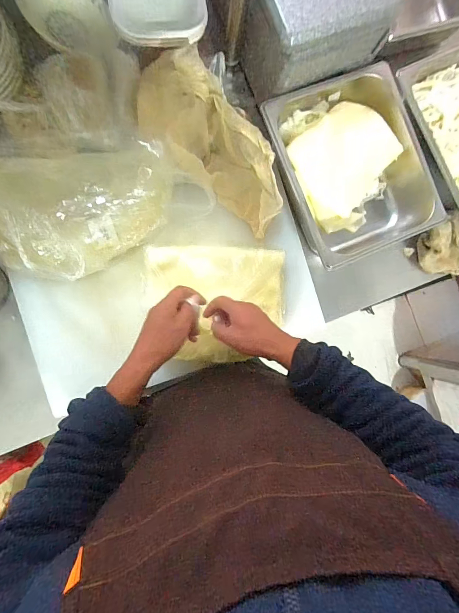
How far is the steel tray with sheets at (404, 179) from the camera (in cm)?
65.4
